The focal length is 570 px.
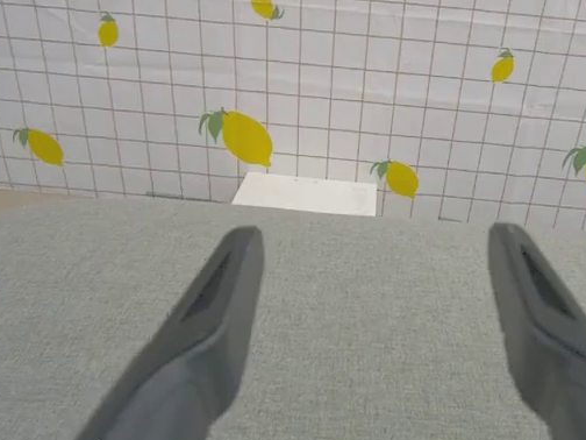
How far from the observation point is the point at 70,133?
0.995 m

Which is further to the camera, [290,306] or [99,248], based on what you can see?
[99,248]

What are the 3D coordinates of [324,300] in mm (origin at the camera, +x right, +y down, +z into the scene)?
(19, 47, 340)

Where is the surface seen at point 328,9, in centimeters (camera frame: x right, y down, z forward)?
(5.1, -30.8, 83.0)

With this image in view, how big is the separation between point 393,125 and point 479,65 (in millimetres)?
160

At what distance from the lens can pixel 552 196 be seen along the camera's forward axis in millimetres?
924

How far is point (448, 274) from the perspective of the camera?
0.366 meters

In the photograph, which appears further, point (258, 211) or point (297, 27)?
point (297, 27)

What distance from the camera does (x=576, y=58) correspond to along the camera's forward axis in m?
0.810

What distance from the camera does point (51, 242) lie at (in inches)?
16.04

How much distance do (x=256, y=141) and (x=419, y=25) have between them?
319 millimetres

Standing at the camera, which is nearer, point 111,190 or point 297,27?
point 297,27

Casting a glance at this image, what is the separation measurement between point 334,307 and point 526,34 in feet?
2.142

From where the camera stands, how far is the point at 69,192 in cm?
105.0

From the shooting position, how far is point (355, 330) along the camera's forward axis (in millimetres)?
316

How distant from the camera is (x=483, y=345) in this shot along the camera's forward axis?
0.301 m

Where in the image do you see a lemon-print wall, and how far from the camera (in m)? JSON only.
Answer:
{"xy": [308, 14], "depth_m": 0.838}

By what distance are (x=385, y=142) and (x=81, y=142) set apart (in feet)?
1.674
